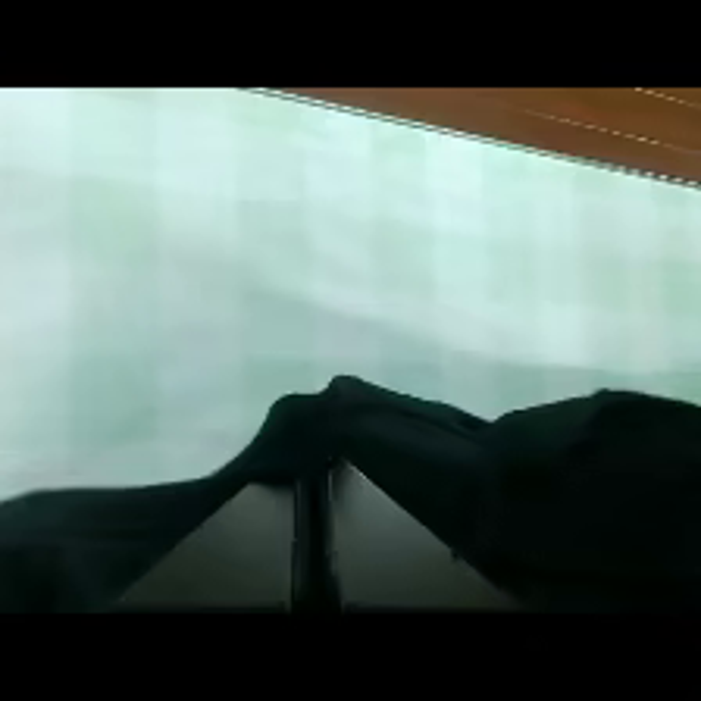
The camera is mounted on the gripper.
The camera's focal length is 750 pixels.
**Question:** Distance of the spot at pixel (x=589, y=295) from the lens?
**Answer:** approximately 45.7 cm

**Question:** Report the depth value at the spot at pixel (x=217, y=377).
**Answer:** approximately 33.8 cm

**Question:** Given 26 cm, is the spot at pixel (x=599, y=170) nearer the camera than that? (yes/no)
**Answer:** no

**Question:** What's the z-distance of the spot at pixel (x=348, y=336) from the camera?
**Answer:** approximately 37.4 cm

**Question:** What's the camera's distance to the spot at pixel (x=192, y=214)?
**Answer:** approximately 34.3 cm

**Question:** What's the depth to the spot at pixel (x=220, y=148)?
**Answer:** approximately 35.5 cm

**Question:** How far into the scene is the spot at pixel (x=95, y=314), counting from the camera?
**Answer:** approximately 31.5 cm

